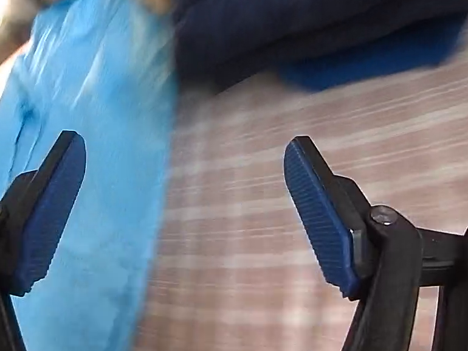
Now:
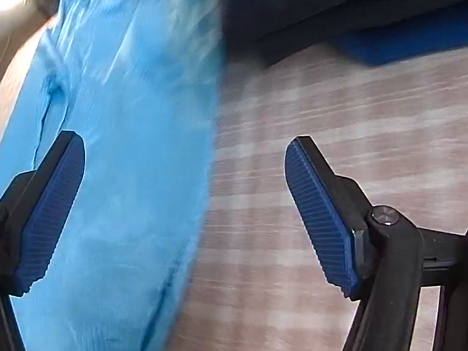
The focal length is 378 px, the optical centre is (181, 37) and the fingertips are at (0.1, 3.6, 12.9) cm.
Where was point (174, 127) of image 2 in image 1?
[134, 148]
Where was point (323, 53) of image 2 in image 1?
[265, 82]
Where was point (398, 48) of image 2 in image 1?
[331, 77]
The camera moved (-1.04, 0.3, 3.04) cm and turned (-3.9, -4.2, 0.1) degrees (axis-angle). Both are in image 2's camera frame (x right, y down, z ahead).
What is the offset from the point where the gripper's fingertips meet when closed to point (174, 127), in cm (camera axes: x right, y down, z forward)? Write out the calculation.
Match in image 1: (134, 148)
Lens distortion: small
With the camera's turn undone = (134, 148) rotated by (3.9, 4.2, -0.1) degrees = (163, 120)
Shift in x = 163 − 174 = -11 px
Pixels from centre = 163 − 181 = -18 px
Depth = (focal length × move right − pixels from centre × move ahead) / shift = (378 × (-1.04) − (-18) × 3.04) / (-11) = (-393.12 − (-54.72)) / (-11) = -338.4 / (-11) = 30.8 cm
Right of the camera = (x − centre x) × depth / focal length = (174 − 181) × 30.8 / 378 = -0.6 cm
Down from the camera = (y − centre y) × depth / focal length = (127 − 37) × 30.8 / 378 = 7.3 cm
From the fingertips = (right, down, depth) − fingertips = (-0.6, 7.3, 30.8) − (0.1, 3.6, 12.9) = (-0.7, 3.7, 17.9) cm
Between the fingers? no
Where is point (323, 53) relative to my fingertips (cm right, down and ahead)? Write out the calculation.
Match in image 1: (265, 82)
Lens distortion: too large to triangulate
Estimated depth ≈ 24.4 cm
Right of the camera ≈ 9.7 cm
Down from the camera ≈ 1.1 cm
From the fingertips = (right, down, depth) − fingertips = (9.7, 1.1, 24.4) − (0.1, 3.6, 12.9) = (9.6, -2.5, 11.5) cm
Between the fingers? no
